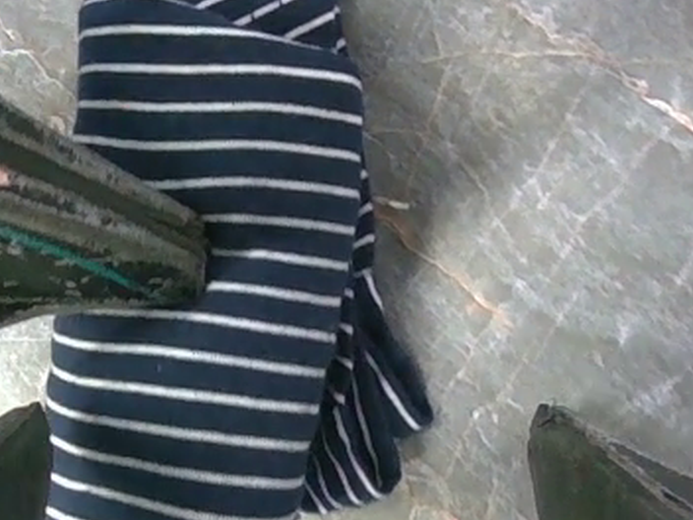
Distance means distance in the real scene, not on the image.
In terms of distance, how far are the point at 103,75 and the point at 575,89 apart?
0.087m

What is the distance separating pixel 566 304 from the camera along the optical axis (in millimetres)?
164

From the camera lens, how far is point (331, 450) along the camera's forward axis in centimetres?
16.5

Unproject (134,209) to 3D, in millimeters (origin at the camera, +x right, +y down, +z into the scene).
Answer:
(-34, -8, 134)

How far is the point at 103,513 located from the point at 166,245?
0.053 m

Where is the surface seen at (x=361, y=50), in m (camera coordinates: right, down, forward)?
(0.003, -0.042, 0.177)

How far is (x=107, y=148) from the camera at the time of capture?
0.502 feet

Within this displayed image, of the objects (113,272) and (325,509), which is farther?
(325,509)

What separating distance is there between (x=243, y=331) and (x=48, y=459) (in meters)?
0.040

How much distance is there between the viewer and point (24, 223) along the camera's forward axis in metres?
0.120

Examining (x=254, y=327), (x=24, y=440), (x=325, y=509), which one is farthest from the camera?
(x=325, y=509)

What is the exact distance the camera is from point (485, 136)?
169 millimetres

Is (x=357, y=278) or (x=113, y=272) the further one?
(x=357, y=278)

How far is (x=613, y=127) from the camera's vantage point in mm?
161

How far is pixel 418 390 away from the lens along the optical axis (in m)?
0.173

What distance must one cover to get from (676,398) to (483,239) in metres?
0.046

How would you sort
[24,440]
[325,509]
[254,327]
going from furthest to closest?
[325,509] > [254,327] > [24,440]

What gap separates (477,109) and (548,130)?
0.014 m

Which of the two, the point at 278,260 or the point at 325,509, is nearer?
the point at 278,260

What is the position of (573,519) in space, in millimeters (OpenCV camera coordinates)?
(33, 38, 125)

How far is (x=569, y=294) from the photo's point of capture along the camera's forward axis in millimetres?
163

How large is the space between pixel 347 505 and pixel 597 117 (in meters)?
0.088

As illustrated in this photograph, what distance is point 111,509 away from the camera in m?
0.150
